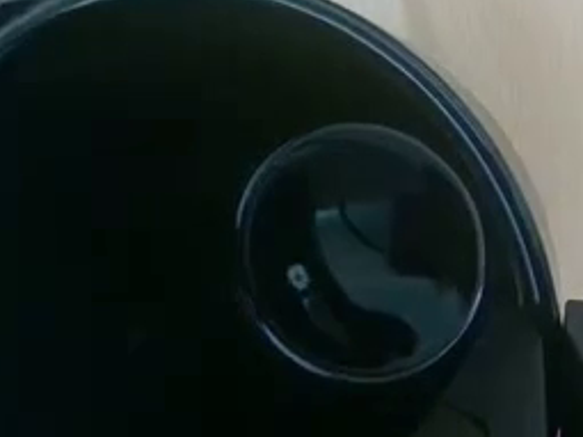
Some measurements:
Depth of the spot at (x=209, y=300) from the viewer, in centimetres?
18.4 cm
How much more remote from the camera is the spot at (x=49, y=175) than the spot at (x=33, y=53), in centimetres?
2.2 cm
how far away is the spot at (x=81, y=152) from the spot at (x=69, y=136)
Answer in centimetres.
0.5 cm
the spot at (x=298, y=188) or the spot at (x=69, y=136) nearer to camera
The spot at (x=69, y=136)
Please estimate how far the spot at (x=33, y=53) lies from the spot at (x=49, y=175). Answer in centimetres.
2.9 cm
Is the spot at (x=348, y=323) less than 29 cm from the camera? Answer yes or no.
Yes
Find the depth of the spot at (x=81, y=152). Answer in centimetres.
15.5 cm
